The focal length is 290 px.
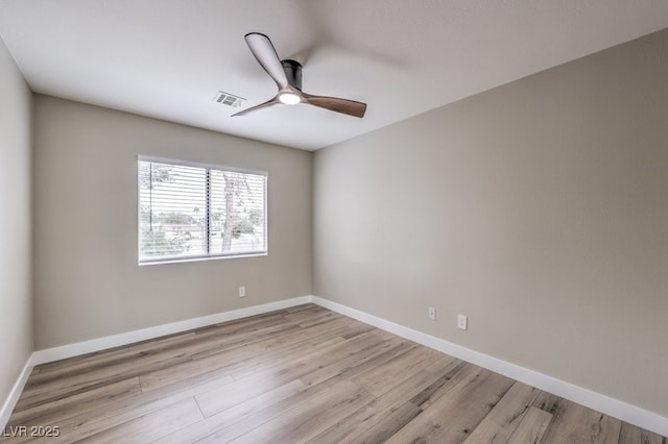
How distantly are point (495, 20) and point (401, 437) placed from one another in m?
2.48

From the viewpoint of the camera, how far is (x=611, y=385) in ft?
6.18

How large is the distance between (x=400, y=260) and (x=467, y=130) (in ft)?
4.82

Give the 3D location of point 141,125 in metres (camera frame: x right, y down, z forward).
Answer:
(-2.04, -1.02, 3.02)

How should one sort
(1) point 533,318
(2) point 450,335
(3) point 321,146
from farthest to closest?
(3) point 321,146 → (2) point 450,335 → (1) point 533,318

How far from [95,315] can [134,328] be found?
0.37 metres

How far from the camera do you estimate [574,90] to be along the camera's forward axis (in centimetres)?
203

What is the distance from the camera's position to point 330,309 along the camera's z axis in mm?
4113

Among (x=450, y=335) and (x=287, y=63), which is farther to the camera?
(x=450, y=335)

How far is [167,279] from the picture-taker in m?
3.19

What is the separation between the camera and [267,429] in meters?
1.75

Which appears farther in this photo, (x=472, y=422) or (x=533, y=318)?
(x=533, y=318)

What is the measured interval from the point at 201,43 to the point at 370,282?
9.47 feet

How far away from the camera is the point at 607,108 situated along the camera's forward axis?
1.90 metres

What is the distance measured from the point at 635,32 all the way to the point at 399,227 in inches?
86.5

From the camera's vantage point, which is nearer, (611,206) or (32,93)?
(611,206)

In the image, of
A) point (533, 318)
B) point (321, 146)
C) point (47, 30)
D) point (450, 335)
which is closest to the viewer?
point (47, 30)

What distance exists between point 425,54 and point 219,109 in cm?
201

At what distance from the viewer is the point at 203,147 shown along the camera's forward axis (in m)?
3.44

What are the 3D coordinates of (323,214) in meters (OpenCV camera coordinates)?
(-0.16, -0.12, 4.30)

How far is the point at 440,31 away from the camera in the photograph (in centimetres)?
172

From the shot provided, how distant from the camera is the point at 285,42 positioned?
1836 mm

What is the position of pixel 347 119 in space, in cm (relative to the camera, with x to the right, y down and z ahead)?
(14, -112, 312)
